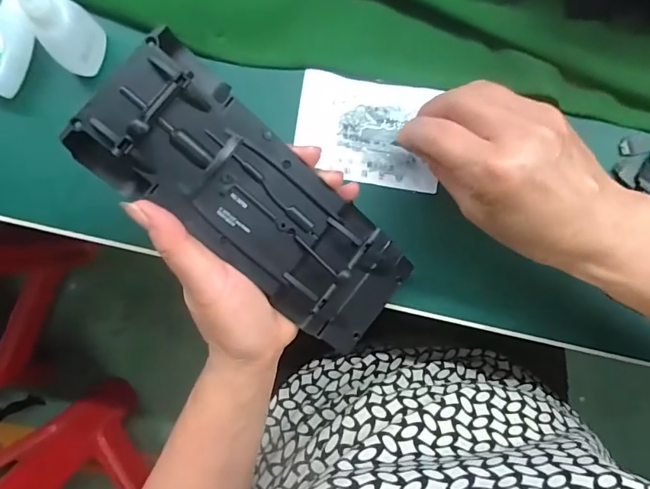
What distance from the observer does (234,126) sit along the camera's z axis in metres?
0.231

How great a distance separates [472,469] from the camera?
0.238 meters

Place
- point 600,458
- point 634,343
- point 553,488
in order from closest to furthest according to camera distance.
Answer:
point 553,488 < point 600,458 < point 634,343

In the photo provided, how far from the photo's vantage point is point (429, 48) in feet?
1.027

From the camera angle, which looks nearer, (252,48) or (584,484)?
(584,484)

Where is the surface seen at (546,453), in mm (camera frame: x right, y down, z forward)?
(123, 116, 251)

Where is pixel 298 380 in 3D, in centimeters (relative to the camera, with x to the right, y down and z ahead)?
(-2.3, 12.1, 40.3)

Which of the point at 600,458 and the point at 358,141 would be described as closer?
the point at 600,458

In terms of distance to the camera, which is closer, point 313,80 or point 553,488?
point 553,488

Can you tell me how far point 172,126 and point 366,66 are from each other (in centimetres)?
16.1

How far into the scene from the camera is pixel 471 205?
24.4 centimetres

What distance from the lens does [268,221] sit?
0.804 feet

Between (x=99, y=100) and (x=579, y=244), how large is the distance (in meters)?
0.243

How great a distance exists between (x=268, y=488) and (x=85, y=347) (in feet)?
2.876

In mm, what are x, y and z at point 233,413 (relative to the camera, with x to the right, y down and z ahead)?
(-54, 100, 268)

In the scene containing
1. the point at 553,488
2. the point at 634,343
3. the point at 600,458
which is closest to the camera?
the point at 553,488

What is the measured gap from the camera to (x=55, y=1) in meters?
0.241

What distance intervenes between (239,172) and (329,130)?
0.091 metres

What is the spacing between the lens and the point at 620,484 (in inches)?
8.57

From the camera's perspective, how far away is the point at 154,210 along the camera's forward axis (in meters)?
0.217

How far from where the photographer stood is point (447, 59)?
31.3 centimetres

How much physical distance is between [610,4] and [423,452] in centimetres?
30.3

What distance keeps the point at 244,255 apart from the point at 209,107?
0.256 ft
